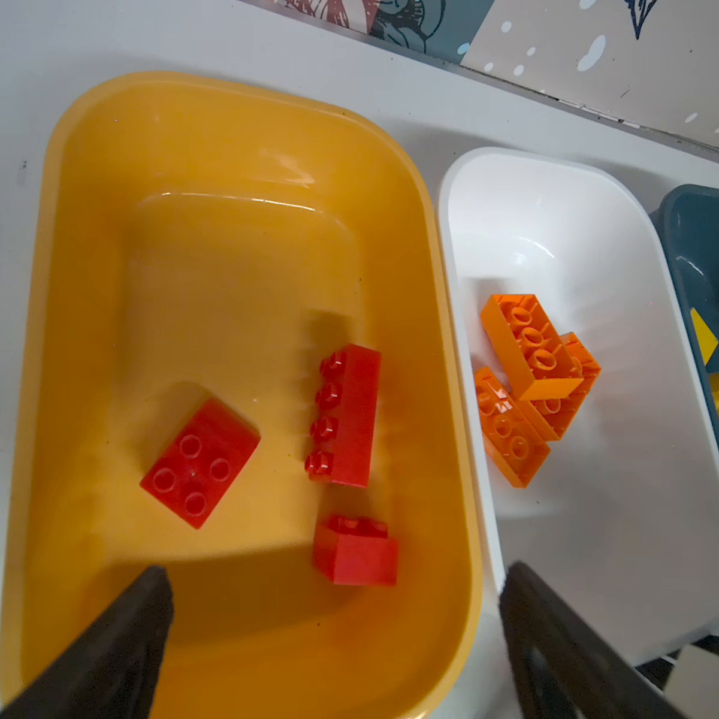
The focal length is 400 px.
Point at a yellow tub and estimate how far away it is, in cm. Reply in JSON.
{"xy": [238, 243], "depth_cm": 22.8}
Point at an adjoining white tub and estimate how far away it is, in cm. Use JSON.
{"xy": [621, 520], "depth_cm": 26.4}
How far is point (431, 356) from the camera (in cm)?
19.0
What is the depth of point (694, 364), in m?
0.238
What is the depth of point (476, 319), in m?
0.271
